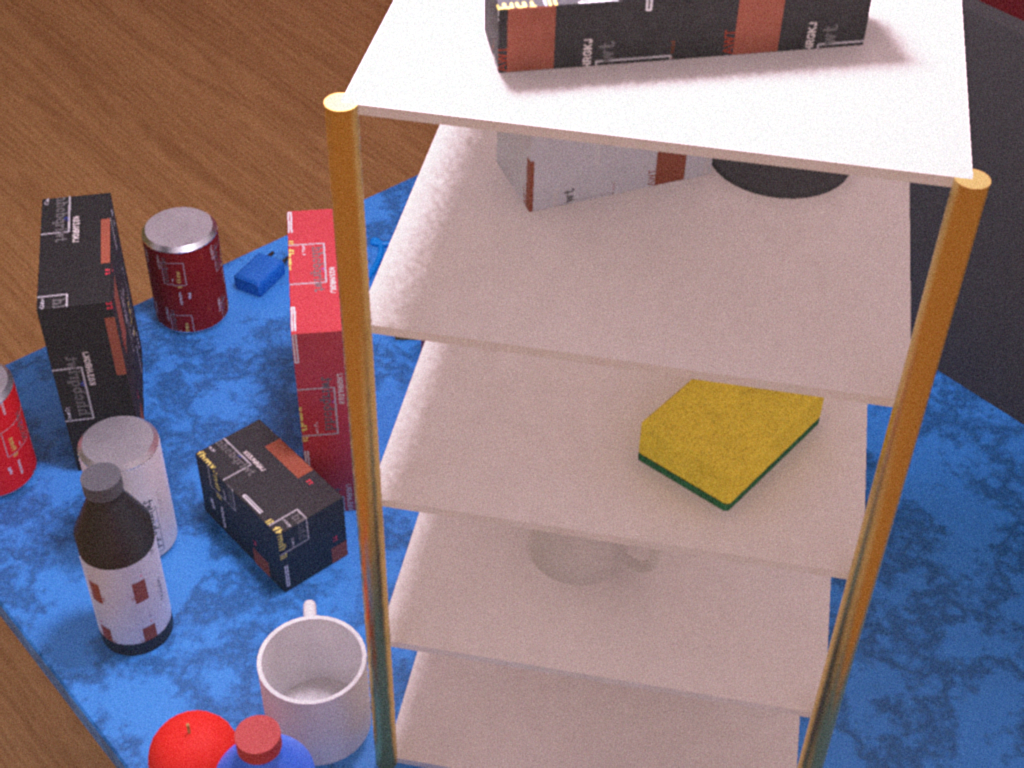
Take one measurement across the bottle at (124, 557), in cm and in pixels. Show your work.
Actual span: about 5.8 cm
Edges: (83, 568), (157, 549)
Span in the image = sqrt((157 - 83)^2 + (568 - 549)^2) = 76 px
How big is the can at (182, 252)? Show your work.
Actual span: about 12.6 cm
Edges: (175, 208), (197, 332)
Span in the image = sqrt((197 - 175)^2 + (332 - 208)^2) = 126 px
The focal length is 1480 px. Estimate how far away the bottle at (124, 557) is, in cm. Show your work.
Distance = focal length * actual span / span in the image = 1480 * 5.8 / 76 = 112.9 cm
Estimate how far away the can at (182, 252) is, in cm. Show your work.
Distance = focal length * actual span / span in the image = 1480 * 12.6 / 126 = 148.0 cm
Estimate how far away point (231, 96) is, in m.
3.260
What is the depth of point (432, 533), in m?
1.111
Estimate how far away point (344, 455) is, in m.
1.281
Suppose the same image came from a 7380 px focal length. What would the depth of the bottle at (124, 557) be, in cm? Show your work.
Distance = focal length * actual span / span in the image = 7380 * 5.8 / 76 = 563.2 cm
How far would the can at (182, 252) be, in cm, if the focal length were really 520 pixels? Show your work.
Distance = focal length * actual span / span in the image = 520 * 12.6 / 126 = 52.0 cm
